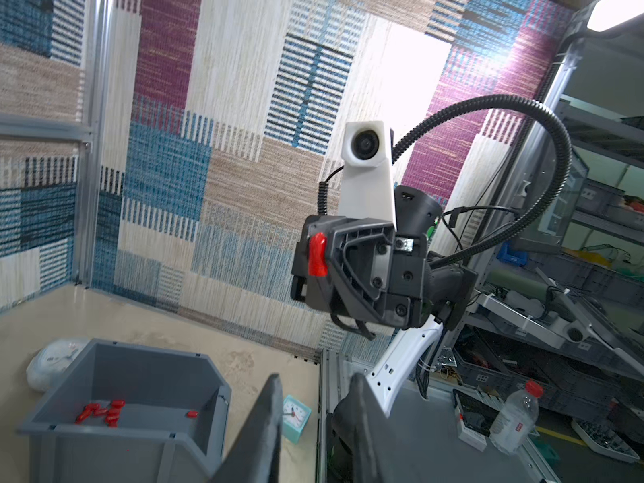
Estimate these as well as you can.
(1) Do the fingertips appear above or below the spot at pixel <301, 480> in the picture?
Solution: Above
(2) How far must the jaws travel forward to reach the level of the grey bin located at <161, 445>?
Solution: 140 millimetres
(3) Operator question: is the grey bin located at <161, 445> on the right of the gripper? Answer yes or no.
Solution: No
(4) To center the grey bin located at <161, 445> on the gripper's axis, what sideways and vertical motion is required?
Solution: Left 209 millimetres, down 308 millimetres
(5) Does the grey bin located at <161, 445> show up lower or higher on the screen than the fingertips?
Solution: Lower
